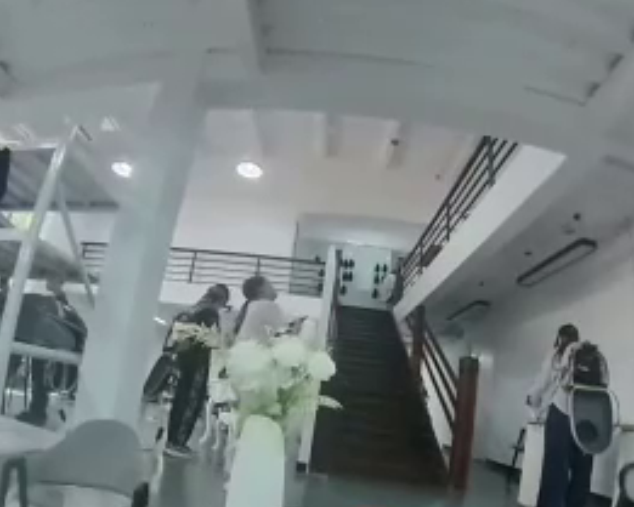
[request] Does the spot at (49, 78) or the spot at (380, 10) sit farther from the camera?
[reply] spot at (49, 78)
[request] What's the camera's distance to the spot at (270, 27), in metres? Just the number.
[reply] 2.01
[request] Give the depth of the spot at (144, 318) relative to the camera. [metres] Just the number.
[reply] 1.63
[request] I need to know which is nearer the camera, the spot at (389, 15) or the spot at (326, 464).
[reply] spot at (389, 15)
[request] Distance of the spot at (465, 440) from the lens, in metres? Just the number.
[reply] 3.12
